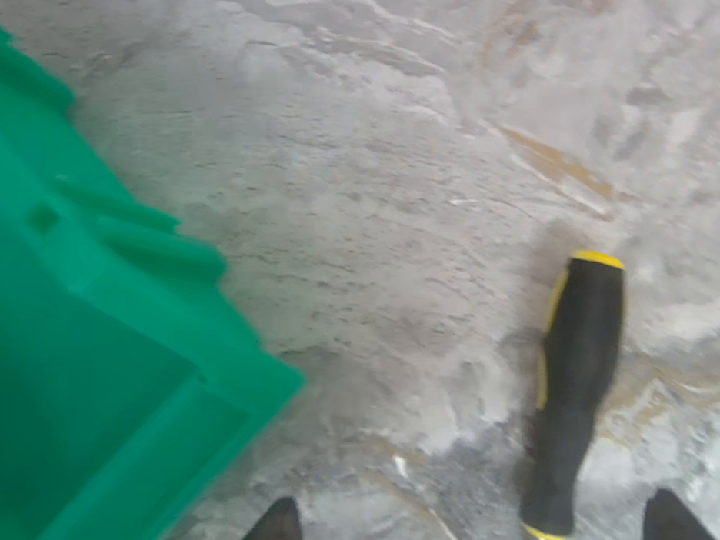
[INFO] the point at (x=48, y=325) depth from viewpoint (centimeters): 22
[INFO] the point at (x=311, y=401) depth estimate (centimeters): 19
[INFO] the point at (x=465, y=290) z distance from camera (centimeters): 18
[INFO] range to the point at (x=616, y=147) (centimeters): 17
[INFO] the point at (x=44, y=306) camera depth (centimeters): 22
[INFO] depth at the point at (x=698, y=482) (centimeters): 16
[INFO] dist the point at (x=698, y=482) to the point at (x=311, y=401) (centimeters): 13
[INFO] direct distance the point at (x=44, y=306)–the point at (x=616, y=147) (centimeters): 22
